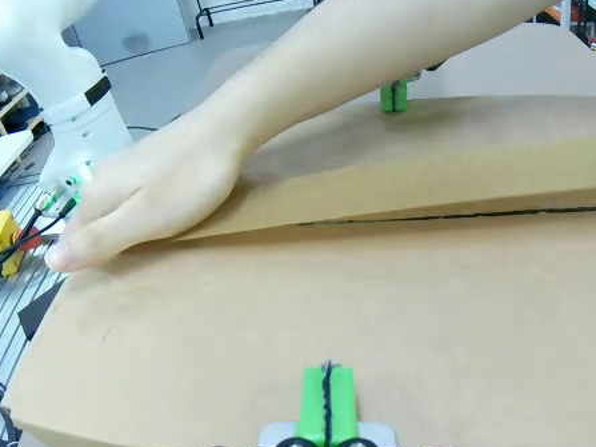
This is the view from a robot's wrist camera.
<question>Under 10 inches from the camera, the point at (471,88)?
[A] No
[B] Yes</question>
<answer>[A] No</answer>
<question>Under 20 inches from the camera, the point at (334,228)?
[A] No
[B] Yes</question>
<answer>[B] Yes</answer>
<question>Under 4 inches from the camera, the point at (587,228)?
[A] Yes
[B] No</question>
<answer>[B] No</answer>
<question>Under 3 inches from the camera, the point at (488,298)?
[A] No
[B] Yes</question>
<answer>[A] No</answer>
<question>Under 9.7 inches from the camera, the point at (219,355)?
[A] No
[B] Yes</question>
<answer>[B] Yes</answer>
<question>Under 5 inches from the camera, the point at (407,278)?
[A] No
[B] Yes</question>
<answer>[A] No</answer>
